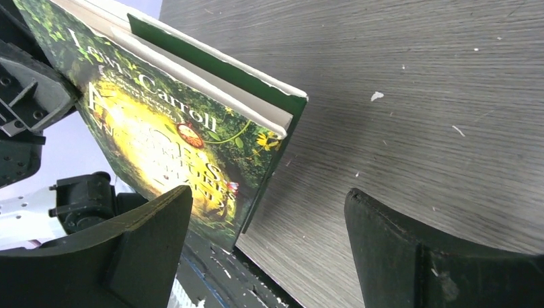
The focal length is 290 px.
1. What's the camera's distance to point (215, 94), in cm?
11.7 cm
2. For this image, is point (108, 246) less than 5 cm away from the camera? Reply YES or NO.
NO
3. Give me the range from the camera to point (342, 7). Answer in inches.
10.2 in
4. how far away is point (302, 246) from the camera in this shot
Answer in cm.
26.5 cm
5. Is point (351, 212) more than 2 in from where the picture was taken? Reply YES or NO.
YES
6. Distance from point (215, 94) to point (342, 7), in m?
0.197 m
